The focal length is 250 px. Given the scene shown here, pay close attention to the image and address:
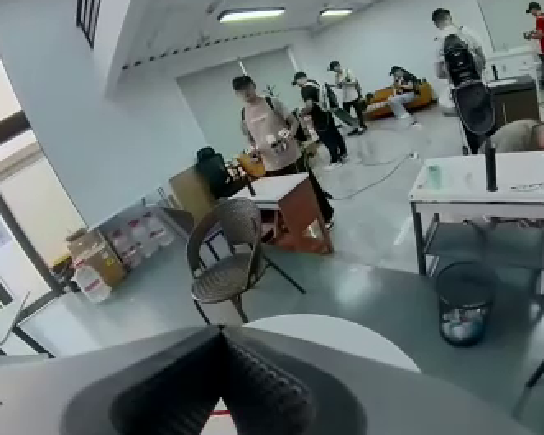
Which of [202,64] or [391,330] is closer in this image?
[391,330]

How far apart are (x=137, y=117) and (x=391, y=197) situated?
375.6cm

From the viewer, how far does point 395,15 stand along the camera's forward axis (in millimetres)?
4114

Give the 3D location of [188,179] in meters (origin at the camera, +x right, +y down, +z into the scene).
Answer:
(-1.364, -0.622, 3.868)

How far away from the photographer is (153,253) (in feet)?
10.555

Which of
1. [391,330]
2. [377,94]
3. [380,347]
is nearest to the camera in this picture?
[380,347]

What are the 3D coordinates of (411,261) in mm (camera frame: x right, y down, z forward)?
(1042, 330, 1774)

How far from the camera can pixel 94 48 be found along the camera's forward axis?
2.396 metres

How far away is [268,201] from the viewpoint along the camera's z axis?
1.815 m

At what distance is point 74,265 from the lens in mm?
2384

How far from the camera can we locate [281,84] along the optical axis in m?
5.191

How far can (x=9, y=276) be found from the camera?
2449 millimetres

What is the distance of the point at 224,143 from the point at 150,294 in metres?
3.101

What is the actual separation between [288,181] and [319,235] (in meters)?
0.615

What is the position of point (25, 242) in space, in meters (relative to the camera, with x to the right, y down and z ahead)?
(-3.594, 0.419, 2.585)

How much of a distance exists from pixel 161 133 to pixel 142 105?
0.564 m

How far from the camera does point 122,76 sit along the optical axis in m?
3.140

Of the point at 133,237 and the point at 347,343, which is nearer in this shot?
the point at 347,343

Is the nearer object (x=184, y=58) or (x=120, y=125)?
(x=120, y=125)

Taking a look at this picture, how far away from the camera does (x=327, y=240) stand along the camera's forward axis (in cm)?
217.7

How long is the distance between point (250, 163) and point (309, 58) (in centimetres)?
375.3

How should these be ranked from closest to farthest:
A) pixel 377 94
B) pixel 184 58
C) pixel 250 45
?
pixel 184 58 < pixel 250 45 < pixel 377 94

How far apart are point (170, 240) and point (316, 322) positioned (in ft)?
10.878
